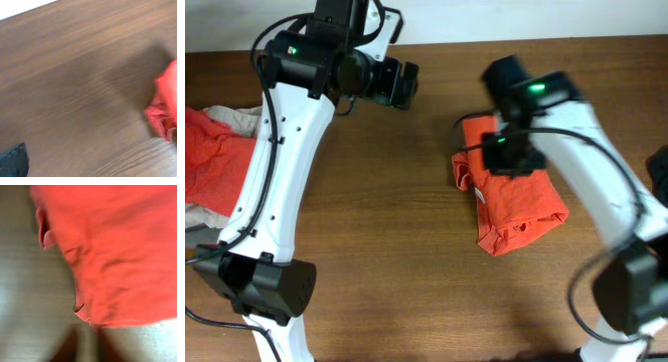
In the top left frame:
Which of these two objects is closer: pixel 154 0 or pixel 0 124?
pixel 0 124

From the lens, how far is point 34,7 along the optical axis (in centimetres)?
41.6

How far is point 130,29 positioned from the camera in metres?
0.407

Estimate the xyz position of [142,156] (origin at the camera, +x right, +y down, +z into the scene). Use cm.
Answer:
(11.4, 14.4, 35.8)

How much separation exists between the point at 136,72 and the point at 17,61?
26.1 cm

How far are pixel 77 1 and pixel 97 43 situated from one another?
0.114m

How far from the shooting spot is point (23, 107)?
0.381m

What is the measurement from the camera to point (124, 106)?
376 millimetres

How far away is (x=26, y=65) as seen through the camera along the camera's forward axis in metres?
0.396

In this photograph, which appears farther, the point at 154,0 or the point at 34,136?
the point at 154,0

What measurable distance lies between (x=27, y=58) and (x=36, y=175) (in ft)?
0.791

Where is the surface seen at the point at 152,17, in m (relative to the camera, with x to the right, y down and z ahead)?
(0.157, -0.173, 0.412)

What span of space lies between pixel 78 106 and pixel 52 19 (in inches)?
8.26

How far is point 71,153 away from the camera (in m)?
0.363

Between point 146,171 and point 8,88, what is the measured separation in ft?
1.108

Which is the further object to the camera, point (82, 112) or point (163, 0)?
point (163, 0)

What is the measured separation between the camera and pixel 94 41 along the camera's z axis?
403 millimetres

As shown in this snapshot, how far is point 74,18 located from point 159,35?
20.6 cm

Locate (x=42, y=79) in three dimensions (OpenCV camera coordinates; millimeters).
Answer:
(-97, -20, 390)

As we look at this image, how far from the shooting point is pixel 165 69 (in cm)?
38.9

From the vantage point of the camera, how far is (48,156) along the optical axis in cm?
36.3
